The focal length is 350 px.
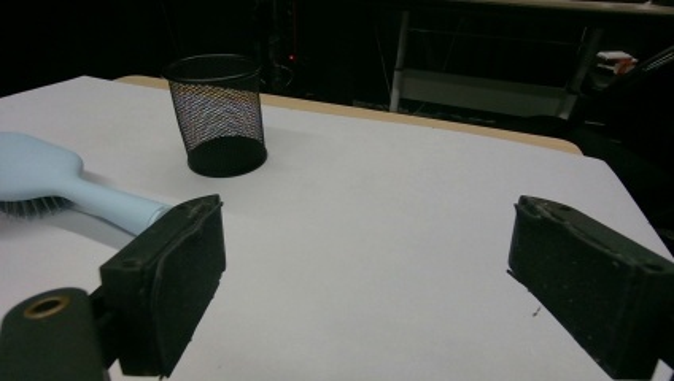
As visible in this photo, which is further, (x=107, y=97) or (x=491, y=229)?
(x=107, y=97)

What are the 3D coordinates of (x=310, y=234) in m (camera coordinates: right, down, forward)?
(-0.020, 0.036, 0.278)

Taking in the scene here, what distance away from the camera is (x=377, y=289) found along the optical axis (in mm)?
232

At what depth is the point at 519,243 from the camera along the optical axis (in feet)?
0.307

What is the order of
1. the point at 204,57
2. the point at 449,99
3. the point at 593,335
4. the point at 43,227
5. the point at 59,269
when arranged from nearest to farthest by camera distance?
1. the point at 593,335
2. the point at 59,269
3. the point at 43,227
4. the point at 204,57
5. the point at 449,99

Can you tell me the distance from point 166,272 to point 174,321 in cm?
1.1

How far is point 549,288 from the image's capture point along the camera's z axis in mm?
83

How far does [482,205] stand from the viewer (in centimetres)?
31.6

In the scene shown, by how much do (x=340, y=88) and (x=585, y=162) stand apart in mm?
1624

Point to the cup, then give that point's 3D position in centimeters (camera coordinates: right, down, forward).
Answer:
(216, 111), at (-10.5, -6.9, 30.5)

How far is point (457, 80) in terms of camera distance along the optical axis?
1634 mm

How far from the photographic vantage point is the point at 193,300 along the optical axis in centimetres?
7.7

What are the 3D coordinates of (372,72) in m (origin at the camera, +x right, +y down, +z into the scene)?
(0.194, -0.623, 1.830)

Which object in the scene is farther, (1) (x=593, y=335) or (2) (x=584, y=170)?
(2) (x=584, y=170)

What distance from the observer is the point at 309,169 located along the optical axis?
360 millimetres

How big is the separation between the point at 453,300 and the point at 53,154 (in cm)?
34.5

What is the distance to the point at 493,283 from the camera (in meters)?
0.240

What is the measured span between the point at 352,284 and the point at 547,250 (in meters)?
0.165
